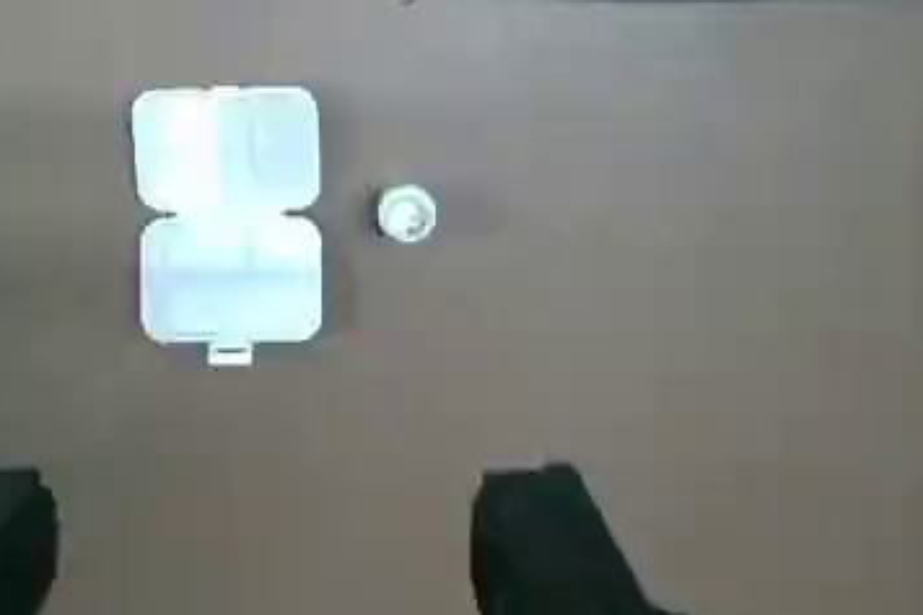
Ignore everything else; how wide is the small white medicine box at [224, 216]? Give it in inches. About 3.9 inches, judging by the image.
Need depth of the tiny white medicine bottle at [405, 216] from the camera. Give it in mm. Estimated at 575 millimetres.
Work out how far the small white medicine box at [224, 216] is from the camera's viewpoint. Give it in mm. Its depth is about 610 millimetres.
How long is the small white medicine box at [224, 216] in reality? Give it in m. It's about 0.164 metres long.
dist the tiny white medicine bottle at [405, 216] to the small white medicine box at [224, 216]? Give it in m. I'd say 0.113 metres.
